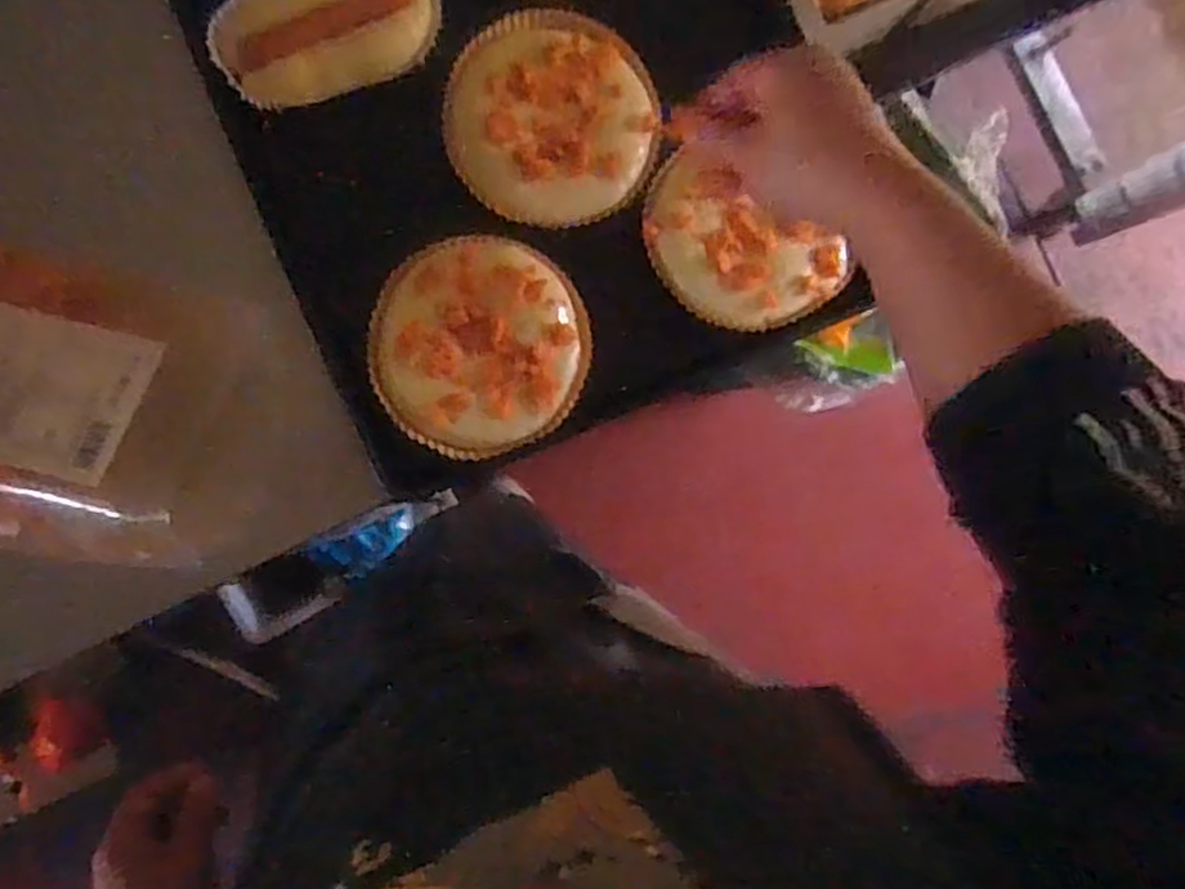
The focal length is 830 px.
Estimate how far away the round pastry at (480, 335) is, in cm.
57.2
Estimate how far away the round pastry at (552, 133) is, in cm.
58.2
